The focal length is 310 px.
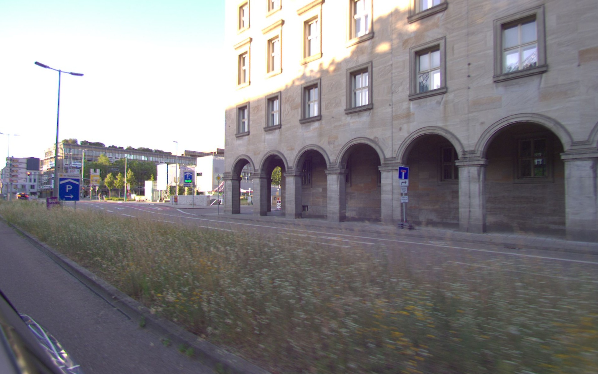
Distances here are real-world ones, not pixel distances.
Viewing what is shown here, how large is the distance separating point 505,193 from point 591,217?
186 inches

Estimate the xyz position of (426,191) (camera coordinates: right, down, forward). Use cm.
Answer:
(777, 34, 1829)

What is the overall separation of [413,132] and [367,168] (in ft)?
19.2

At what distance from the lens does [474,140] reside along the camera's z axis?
1350 centimetres

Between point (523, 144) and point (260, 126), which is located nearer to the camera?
point (523, 144)

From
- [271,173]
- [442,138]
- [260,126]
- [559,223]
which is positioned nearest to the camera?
[559,223]

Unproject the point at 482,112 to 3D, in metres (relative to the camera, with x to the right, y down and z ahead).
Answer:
(8.06, -3.06, 13.32)

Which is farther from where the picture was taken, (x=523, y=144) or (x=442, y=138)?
(x=442, y=138)

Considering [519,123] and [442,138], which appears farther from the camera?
[442,138]

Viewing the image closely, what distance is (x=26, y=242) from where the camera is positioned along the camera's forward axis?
9.60 meters

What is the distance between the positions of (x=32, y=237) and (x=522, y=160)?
2051 cm

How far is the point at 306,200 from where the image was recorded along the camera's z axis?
24.7m

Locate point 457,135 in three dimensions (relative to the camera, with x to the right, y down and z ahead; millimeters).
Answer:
(7350, -2219, 13958)

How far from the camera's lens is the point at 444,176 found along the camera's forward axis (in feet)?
58.5

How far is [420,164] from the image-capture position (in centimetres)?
1857

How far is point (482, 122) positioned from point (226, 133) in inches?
754

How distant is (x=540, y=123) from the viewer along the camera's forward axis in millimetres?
11939

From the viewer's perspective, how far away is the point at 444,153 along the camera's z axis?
702 inches

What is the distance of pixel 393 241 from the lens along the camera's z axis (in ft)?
39.6

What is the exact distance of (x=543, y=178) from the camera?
48.3 feet

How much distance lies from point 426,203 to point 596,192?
7.94 m

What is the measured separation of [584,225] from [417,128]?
23.8 feet

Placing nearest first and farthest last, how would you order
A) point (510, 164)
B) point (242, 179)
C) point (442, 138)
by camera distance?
point (510, 164)
point (442, 138)
point (242, 179)
